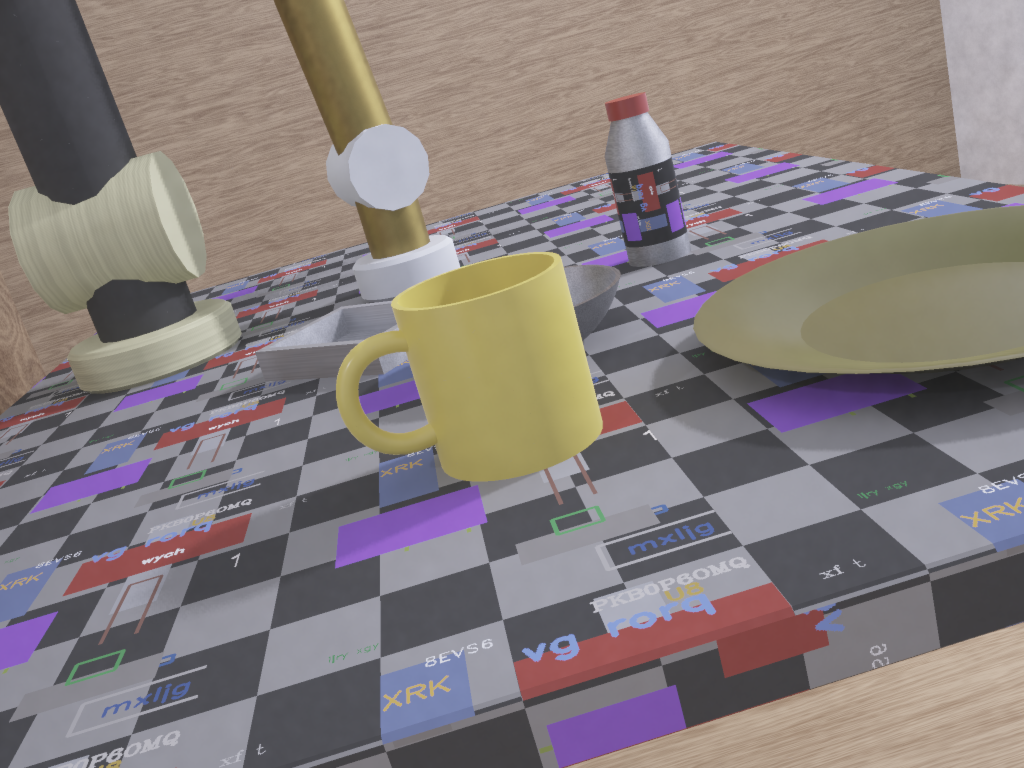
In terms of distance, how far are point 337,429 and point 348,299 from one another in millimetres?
374

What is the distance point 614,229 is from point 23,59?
1.623ft

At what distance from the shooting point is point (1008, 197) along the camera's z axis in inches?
25.45

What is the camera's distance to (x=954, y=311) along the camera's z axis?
18.42 inches

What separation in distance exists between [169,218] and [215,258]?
1.96 meters

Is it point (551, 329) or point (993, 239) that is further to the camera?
point (993, 239)

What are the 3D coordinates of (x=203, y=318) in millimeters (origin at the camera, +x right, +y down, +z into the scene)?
(-256, -54, 821)

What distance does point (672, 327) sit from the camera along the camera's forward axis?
57.4 cm

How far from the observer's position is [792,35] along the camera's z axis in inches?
126.25

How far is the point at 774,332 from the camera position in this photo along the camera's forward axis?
1.621 ft

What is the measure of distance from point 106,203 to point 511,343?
50.0 cm

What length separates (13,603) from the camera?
44.7 cm

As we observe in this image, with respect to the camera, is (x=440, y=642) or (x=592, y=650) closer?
(x=592, y=650)

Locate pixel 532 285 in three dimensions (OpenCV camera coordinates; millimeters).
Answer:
(9, -41, 413)

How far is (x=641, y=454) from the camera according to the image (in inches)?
16.49

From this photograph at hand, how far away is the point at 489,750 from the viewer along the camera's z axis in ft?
0.95

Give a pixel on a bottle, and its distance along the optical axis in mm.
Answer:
(644, 184), 708 mm

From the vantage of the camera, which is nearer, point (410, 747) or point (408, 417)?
point (410, 747)
